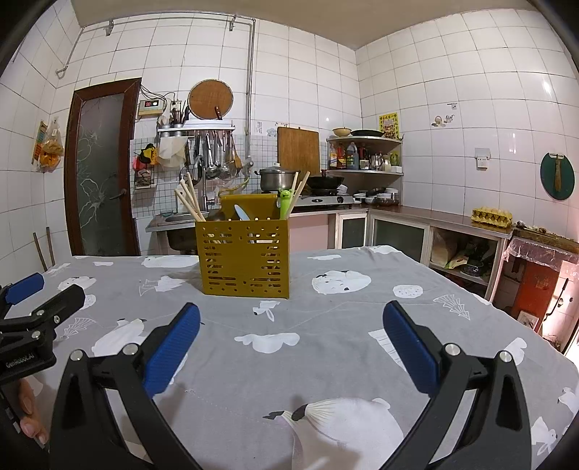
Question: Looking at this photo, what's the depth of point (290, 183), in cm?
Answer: about 150.3 cm

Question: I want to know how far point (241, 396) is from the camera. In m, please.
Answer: about 0.164 m

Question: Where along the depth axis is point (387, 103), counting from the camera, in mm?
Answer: about 1861 mm

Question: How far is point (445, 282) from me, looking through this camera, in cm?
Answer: about 35.9 cm

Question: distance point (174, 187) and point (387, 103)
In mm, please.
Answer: about 2168 mm

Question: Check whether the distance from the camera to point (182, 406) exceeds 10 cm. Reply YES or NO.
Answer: YES

